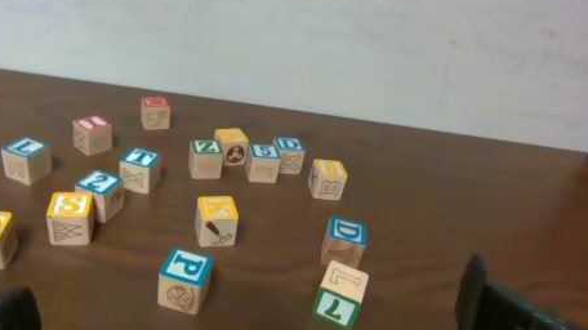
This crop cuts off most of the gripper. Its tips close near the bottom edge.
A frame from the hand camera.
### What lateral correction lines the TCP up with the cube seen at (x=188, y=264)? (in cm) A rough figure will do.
left by 4

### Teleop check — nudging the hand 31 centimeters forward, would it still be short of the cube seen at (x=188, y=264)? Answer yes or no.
no

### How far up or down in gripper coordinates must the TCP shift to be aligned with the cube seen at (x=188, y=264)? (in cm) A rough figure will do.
down by 11

